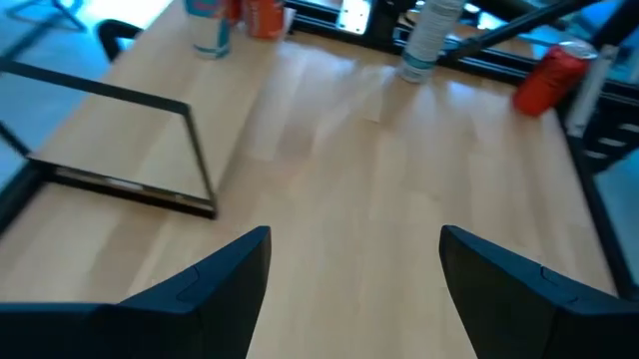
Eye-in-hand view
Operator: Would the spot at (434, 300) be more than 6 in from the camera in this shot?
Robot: yes
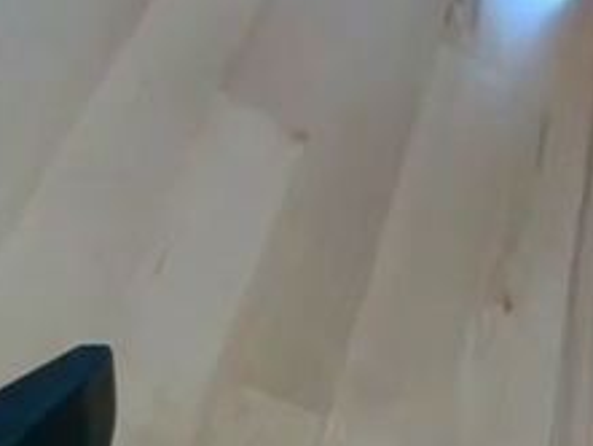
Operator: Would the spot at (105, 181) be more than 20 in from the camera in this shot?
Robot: no
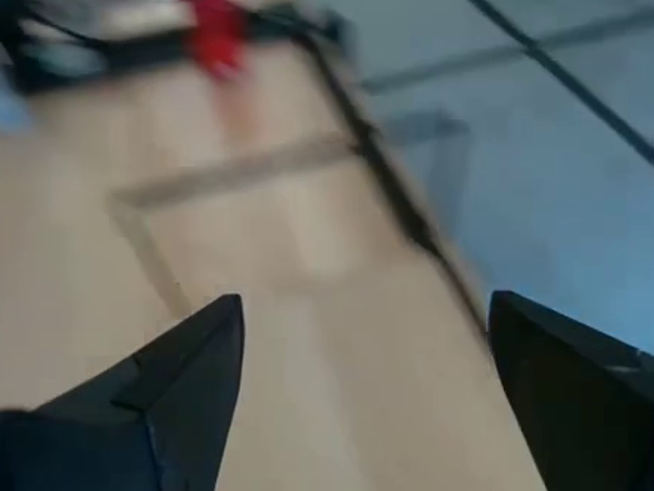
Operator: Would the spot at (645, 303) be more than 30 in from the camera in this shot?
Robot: yes
